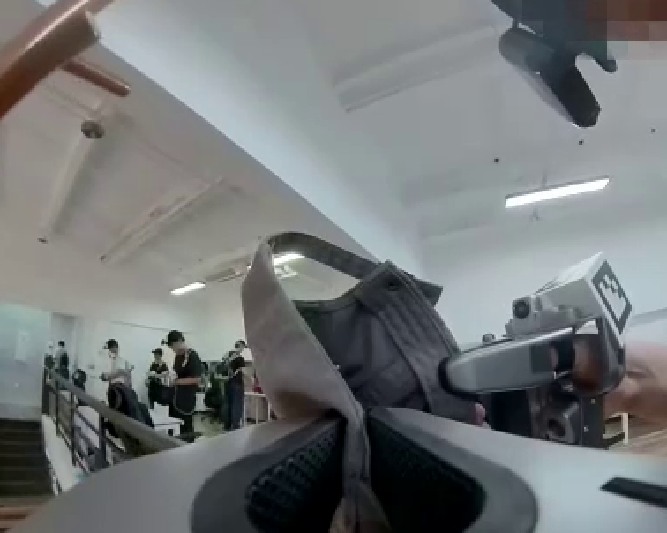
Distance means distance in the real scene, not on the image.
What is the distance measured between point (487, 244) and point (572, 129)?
179.3cm

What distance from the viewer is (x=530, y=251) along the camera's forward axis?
301.1 cm

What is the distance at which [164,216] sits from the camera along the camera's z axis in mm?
3135

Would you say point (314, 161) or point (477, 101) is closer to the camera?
point (314, 161)

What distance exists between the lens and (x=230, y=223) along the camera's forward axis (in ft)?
11.286

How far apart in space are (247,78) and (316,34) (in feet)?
3.331

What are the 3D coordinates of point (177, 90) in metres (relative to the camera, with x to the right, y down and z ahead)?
(-0.486, -0.535, 0.689)

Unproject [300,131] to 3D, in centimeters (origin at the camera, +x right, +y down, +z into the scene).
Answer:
(-16.9, -66.5, 124.7)

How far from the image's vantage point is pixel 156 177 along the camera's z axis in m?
2.767

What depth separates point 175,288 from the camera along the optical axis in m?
4.788

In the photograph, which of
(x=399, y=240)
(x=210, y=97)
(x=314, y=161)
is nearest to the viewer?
(x=210, y=97)

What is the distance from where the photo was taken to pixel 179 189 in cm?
296.5

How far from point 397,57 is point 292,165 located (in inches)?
52.04

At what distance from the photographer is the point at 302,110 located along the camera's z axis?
1.287 metres

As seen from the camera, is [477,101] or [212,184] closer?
[477,101]

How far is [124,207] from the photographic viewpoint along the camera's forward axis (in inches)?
124.82

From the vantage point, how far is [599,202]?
258.9cm

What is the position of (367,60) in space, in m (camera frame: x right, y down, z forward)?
(0.219, -1.510, 1.679)

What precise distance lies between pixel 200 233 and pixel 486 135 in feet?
12.243

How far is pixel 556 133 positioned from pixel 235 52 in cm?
284.0

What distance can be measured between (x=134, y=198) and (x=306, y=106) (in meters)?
2.963

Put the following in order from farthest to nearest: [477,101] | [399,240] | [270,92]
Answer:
[399,240] → [477,101] → [270,92]

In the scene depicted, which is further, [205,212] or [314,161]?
[205,212]
